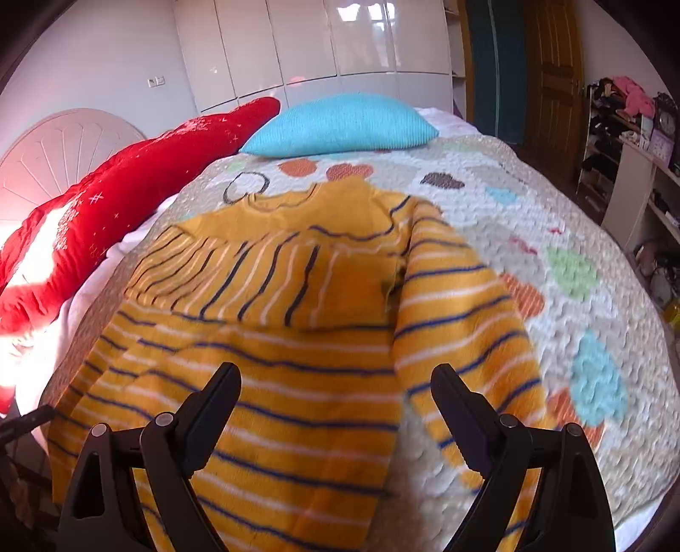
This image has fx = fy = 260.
i need the depth for the spot at 534,219
(Unit: inches) Format: JSON -> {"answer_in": 11.1}
I want to know how far the spot at 471,325 is from the camera. (Unit: inches) Format: JSON -> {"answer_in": 7.2}
Looking at this photo, what's the depth of the spot at 211,96? (Unit: inches) Format: JSON -> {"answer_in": 63.6}
